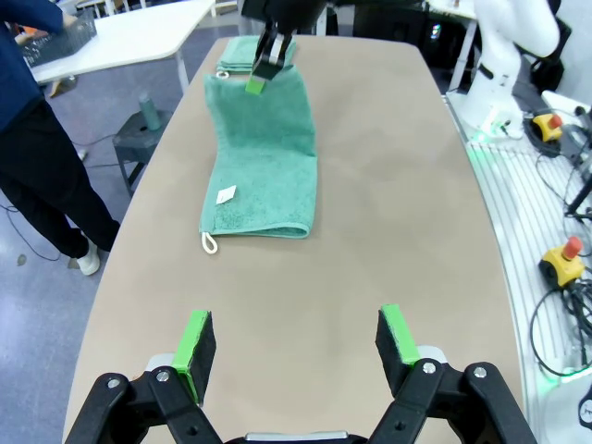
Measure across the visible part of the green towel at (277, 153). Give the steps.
Physical span ≈ 17.1 cm
Endpoints: (217, 153), (315, 153)
Span in pixels = 315 − 217 = 98 px
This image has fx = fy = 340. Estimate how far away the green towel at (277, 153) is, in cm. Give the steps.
Distance = focal length × physical span / span in pixels = 340 × 17.1 / 98 = 59.3 cm
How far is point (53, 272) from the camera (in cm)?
142.9
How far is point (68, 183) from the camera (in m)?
0.961
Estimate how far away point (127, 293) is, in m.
0.427
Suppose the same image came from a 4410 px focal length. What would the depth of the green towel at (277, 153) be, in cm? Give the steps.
Distance = focal length × physical span / span in pixels = 4410 × 17.1 / 98 = 769.5 cm
